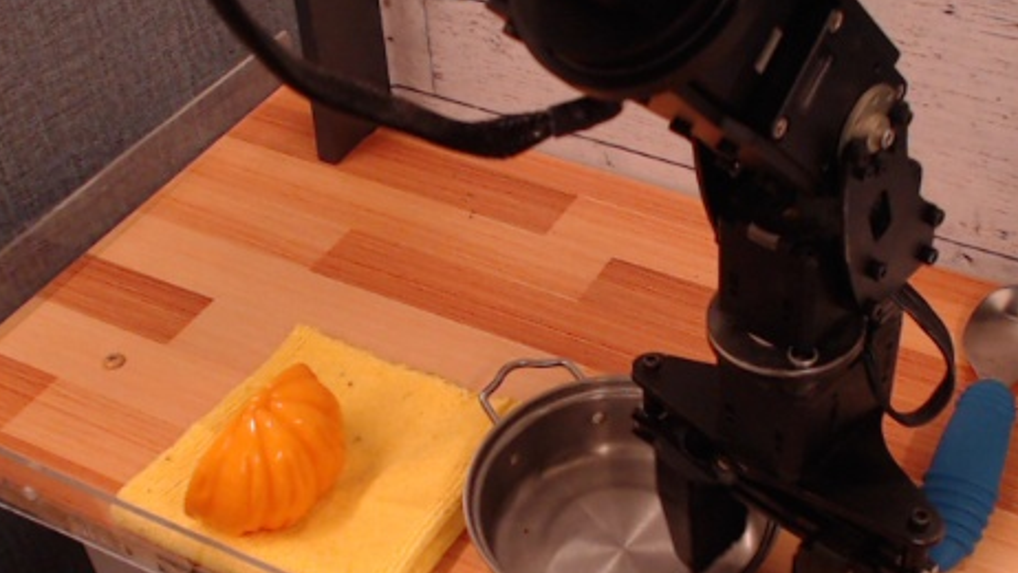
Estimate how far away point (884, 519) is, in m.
0.348
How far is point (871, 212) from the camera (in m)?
0.293
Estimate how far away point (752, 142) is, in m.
0.251
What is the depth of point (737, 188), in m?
0.328
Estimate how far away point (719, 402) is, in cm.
36.0
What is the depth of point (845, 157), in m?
0.276
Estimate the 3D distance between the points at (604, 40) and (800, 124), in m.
0.058
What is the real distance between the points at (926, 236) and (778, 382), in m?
0.050
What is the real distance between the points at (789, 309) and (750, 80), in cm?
8.0
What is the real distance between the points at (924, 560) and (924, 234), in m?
0.092
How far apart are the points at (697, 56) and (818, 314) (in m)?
0.113
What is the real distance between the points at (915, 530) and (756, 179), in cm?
10.0
